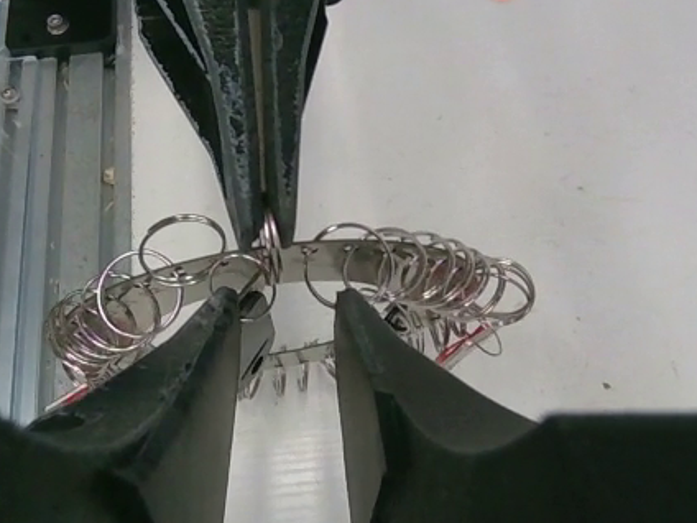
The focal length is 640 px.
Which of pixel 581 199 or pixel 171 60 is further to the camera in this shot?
pixel 581 199

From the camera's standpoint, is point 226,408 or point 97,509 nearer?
point 97,509

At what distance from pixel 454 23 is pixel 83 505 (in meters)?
0.41

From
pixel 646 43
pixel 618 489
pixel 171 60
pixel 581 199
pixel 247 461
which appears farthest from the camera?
pixel 646 43

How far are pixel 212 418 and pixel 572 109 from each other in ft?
1.15

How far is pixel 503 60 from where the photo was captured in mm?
402

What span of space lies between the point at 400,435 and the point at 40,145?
0.36 meters

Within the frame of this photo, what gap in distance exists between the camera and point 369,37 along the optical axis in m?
0.41

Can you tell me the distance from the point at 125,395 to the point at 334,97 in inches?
12.79

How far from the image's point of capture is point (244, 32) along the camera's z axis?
0.418 feet

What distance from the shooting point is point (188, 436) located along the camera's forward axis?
0.07 m

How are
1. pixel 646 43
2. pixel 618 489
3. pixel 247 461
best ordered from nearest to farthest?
pixel 618 489 → pixel 247 461 → pixel 646 43

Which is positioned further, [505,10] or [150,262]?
[505,10]

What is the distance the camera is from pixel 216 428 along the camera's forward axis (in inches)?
3.93

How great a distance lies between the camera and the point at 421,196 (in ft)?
1.19

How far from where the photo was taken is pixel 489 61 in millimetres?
401

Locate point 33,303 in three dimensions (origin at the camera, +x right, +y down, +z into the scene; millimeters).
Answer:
(-168, 23, 329)

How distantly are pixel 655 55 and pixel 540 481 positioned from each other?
0.44 m

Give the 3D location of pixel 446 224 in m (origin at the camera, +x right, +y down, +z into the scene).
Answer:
(0.053, -0.021, 0.357)

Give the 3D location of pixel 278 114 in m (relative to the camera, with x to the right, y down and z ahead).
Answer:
(-0.015, -0.031, 0.133)

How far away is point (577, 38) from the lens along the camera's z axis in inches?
16.20

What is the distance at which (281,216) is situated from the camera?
0.462 feet

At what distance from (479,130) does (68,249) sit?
24.5cm
